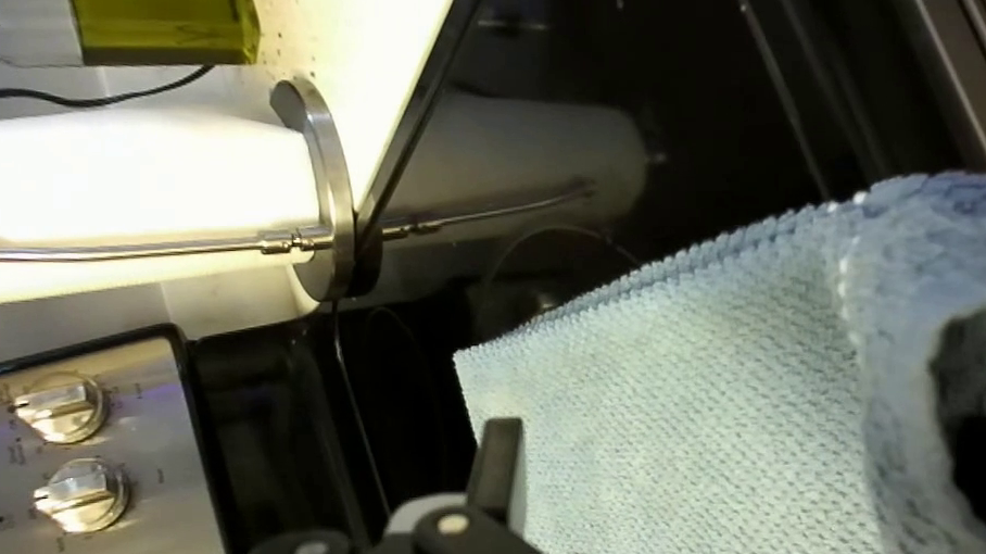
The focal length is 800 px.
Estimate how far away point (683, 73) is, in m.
0.261
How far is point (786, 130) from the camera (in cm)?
23.0
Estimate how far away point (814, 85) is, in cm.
21.9
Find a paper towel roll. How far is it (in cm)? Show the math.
Position in the image: (121, 176)
Edges: (88, 111), (111, 287)
Size in pixels = sqrt((111 - 88)^2 + (287 - 111)^2) = 177 px
Physical size: about 11.9 cm
Distance from the camera = focal length * physical size / size in pixels = 800 * 11.9 / 177 = 53.8 cm
